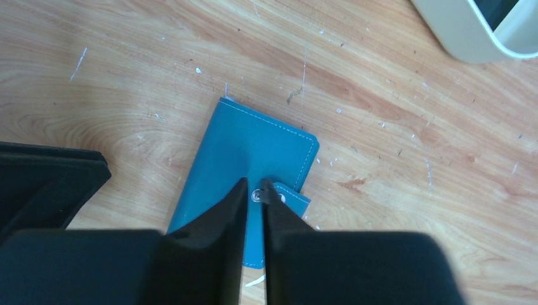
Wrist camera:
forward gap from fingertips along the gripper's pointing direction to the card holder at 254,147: 36 millimeters.
